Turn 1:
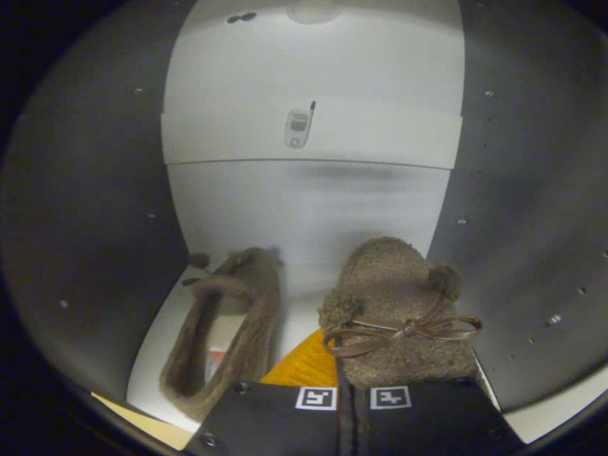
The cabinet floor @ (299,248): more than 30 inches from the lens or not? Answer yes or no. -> no
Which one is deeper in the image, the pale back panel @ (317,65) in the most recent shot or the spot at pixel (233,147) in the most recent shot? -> spot at pixel (233,147) in the most recent shot
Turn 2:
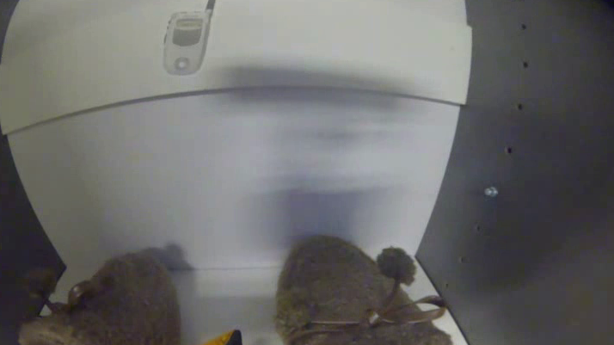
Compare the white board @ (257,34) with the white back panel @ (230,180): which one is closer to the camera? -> white board
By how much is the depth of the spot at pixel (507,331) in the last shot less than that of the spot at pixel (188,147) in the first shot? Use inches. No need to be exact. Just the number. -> 6
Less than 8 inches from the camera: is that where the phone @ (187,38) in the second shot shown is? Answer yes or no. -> yes
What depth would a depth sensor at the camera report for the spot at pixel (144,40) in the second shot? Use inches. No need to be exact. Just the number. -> 5
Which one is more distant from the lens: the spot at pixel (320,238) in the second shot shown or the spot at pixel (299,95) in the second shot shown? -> spot at pixel (320,238) in the second shot shown
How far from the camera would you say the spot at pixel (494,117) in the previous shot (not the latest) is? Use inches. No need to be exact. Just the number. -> 5
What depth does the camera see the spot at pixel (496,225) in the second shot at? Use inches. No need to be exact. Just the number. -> 5
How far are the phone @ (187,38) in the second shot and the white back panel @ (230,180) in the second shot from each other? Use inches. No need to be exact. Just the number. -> 4
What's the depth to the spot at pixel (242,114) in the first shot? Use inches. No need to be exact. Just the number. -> 9
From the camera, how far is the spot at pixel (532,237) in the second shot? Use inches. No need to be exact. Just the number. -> 4
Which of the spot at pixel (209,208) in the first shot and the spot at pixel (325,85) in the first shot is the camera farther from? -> spot at pixel (209,208) in the first shot
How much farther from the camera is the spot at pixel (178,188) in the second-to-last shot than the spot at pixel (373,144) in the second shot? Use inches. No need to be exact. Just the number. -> 4
